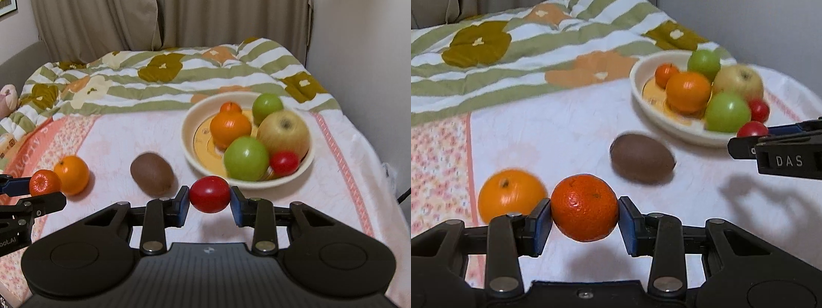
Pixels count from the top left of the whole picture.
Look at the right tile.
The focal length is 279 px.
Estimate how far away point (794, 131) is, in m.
0.182
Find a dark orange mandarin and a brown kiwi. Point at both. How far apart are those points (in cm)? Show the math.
Dark orange mandarin: at (584, 208), depth ≈ 13.2 cm
Brown kiwi: at (642, 158), depth ≈ 25.6 cm
Offset in the image plane ≈ 5.6 cm
Depth offset = 25.6 − 13.2 = 12.4 cm
Total distance = √(offset in the image plane² + depth offset²) = √(5.6² + 12.4²) = 13.6 cm
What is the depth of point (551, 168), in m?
0.288
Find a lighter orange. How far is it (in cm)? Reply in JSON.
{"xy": [510, 193], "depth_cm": 21.0}
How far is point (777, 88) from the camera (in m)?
0.395
